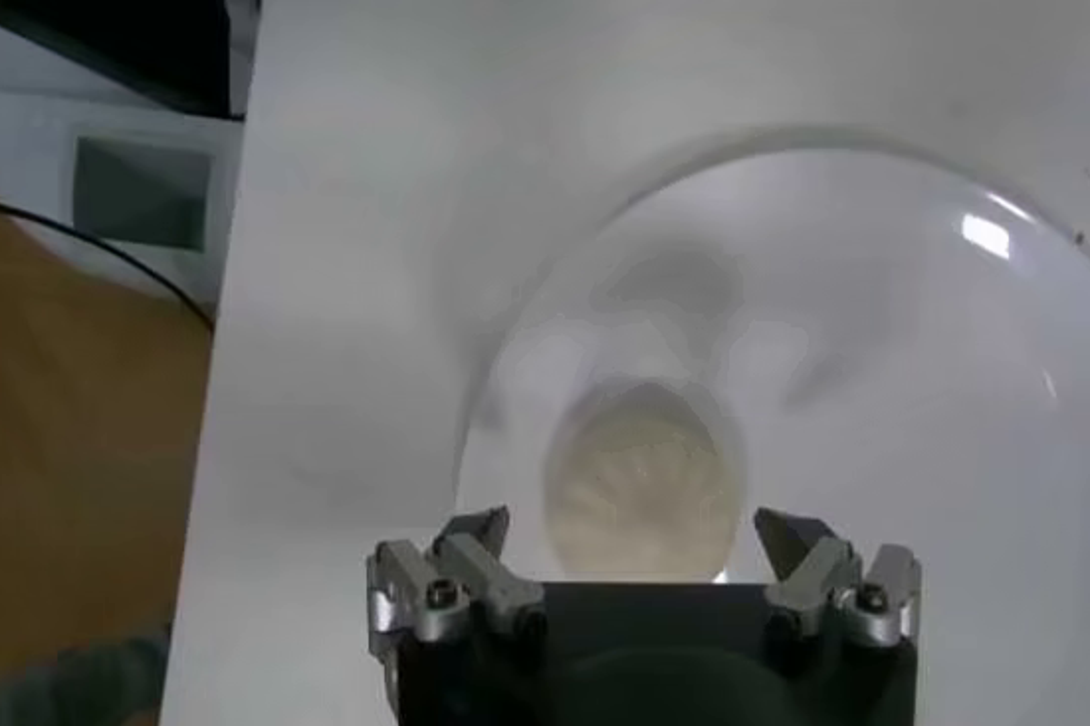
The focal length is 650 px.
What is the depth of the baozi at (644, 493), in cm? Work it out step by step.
Actual size ~ 8.5 cm
Opposite edges: (545, 493), (738, 493)
Size in pixels = 738 - 545 = 193 px
Depth = focal length * actual size / size in pixels = 650 * 8.5 / 193 = 28.6 cm
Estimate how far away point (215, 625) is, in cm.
28.4
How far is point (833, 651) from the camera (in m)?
0.145
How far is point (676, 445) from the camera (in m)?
0.282
